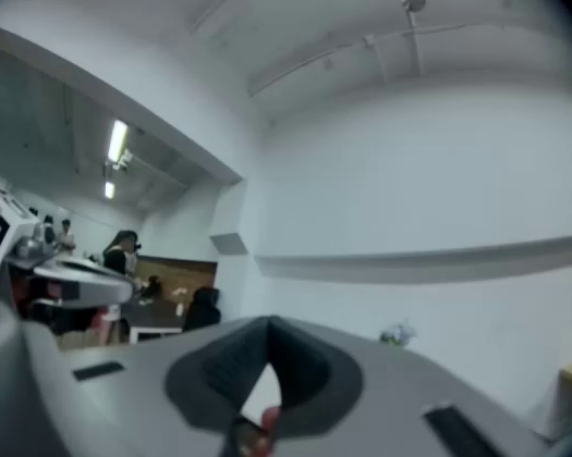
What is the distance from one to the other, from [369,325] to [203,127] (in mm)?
1642

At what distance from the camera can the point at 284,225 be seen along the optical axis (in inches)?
43.83

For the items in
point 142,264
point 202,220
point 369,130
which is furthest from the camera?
point 142,264

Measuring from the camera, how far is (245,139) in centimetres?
139.9

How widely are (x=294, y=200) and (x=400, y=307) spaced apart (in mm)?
905

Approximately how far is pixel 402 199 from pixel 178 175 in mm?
3581

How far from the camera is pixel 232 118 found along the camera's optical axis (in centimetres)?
127.5

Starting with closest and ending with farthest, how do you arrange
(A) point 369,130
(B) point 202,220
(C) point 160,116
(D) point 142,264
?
(C) point 160,116 → (A) point 369,130 → (B) point 202,220 → (D) point 142,264

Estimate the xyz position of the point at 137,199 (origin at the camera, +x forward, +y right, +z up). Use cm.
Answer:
(410.2, -477.8, 102.1)

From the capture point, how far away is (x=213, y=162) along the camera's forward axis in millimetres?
1139

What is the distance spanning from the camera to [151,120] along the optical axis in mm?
723

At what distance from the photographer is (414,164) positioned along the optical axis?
0.763 m

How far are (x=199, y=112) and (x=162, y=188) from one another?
12.049 ft

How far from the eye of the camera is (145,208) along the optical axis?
460.5cm

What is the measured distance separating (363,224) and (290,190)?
585 millimetres

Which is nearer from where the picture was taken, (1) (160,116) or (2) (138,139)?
(1) (160,116)

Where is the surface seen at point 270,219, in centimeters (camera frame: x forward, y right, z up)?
(120.8, -11.2, 6.9)

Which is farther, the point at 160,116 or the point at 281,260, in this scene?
the point at 281,260

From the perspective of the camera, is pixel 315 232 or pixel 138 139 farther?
pixel 138 139

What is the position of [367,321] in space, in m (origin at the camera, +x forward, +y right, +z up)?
(0.777, 0.453, -0.495)

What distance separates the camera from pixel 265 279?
4.066 ft

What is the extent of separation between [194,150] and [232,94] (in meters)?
0.825

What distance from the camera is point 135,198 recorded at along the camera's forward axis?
4.052 meters
